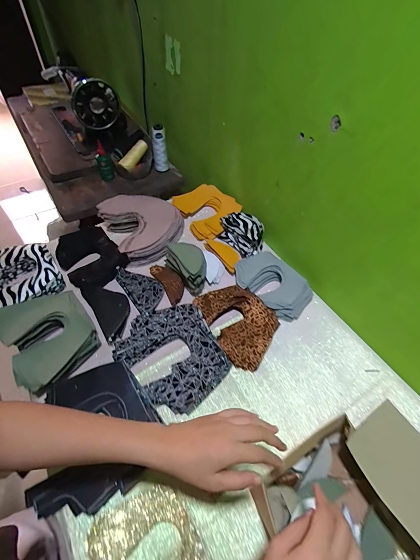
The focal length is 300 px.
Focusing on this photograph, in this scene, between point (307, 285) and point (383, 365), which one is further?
point (307, 285)

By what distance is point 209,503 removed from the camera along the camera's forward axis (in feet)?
1.46

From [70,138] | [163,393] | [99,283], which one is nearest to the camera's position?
[163,393]

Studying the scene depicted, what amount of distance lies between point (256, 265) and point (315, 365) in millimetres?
246

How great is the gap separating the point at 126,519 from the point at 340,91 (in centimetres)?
70.8

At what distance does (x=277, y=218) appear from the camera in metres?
0.71

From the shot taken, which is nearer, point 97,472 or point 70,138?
point 97,472

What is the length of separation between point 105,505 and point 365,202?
0.62 metres

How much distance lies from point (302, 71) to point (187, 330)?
0.49 m

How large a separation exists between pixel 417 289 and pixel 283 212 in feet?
1.02

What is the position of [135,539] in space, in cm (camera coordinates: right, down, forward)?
(-10.5, 36.6, 41.8)

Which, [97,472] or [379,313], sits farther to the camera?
[379,313]

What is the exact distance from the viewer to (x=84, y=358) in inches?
21.75

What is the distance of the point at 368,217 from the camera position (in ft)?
1.66

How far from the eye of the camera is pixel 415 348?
0.52 meters

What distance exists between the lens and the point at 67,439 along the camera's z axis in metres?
0.32

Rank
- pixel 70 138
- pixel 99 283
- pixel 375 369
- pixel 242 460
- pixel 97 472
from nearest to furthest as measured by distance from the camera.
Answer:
1. pixel 242 460
2. pixel 97 472
3. pixel 375 369
4. pixel 99 283
5. pixel 70 138

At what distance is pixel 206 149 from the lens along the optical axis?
93.2 centimetres

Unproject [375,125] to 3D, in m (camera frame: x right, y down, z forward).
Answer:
(0.238, -0.222, 0.428)

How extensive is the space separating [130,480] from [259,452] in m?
0.22

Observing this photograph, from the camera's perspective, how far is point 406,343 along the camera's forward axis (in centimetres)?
52.9

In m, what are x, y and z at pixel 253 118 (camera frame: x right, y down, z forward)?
(0.092, -0.341, 0.626)

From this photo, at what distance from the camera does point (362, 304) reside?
0.58 meters
